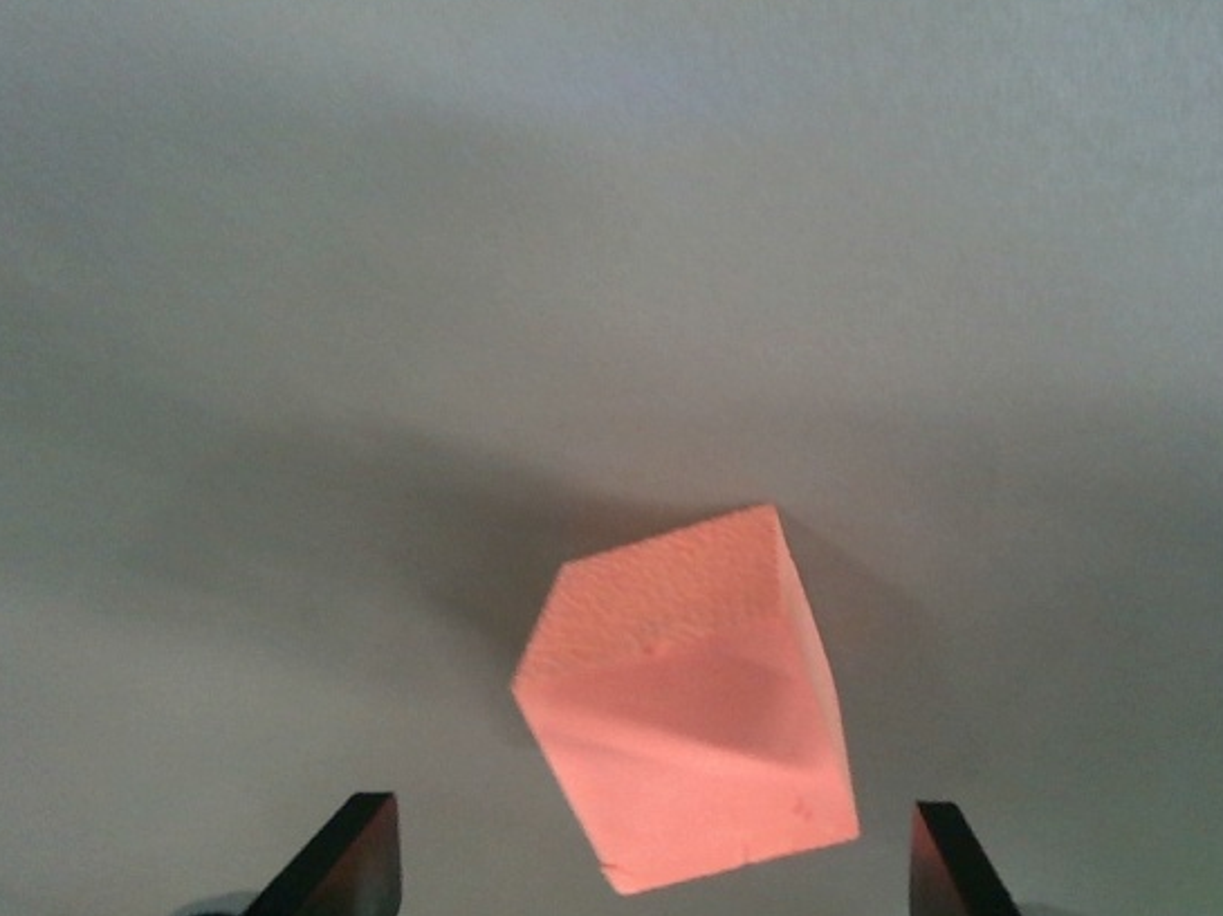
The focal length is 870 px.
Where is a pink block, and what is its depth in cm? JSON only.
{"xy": [676, 697], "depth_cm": 18.0}
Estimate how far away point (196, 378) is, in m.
0.213
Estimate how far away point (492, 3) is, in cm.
17.6
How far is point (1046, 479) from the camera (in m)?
0.216
